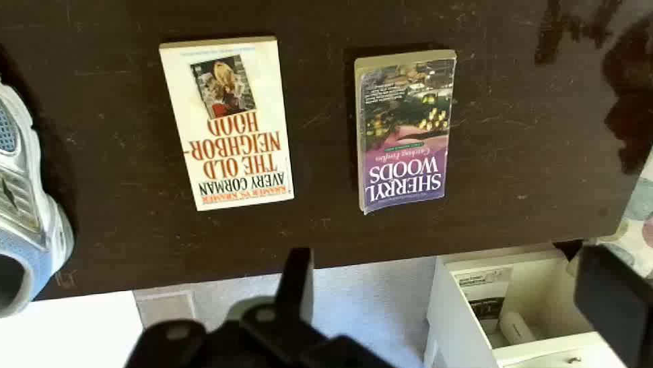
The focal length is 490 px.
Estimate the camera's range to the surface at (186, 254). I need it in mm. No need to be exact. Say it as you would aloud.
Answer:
Five hundred ninety-nine millimetres
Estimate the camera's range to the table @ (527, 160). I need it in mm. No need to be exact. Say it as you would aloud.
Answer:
Six hundred seven millimetres
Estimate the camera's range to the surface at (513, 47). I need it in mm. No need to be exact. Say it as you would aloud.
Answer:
Five hundred twenty-eight millimetres
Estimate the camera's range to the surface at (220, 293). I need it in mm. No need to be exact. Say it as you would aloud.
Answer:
One thousand six hundred forty-six millimetres
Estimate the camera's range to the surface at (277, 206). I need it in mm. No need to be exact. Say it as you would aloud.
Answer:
Five hundred eighty-seven millimetres
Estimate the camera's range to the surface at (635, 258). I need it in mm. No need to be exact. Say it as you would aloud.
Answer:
One thousand three hundred thirty-six millimetres
